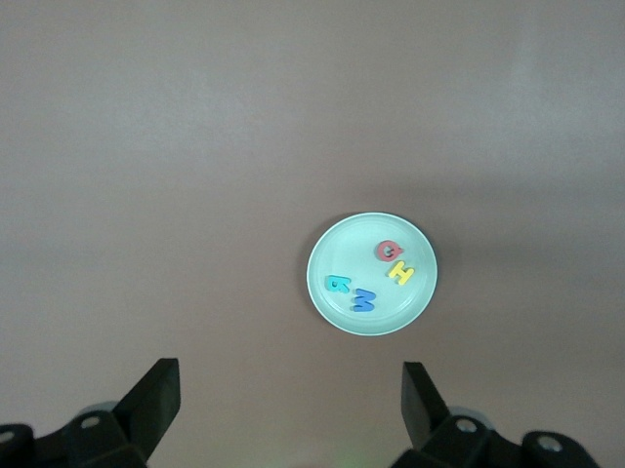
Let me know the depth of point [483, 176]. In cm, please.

57.5cm.

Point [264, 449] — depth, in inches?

26.7in.

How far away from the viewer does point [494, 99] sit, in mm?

551mm.

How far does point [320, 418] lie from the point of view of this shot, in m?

0.666m.

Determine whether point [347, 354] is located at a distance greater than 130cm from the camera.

No.

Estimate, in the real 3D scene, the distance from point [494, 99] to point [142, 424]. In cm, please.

59.7cm.

